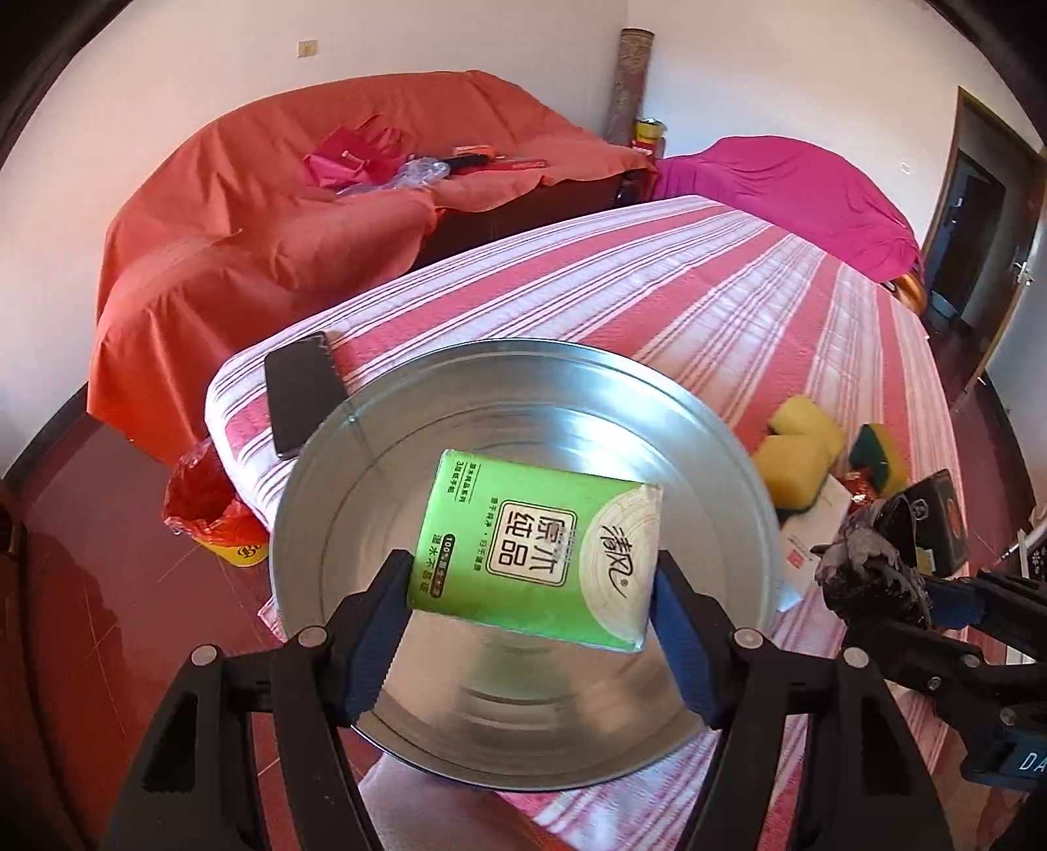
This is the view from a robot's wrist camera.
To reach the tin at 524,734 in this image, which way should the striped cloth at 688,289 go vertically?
Down.
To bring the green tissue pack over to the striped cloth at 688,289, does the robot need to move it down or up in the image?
Up.
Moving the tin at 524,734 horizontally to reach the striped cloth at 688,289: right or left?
Right.
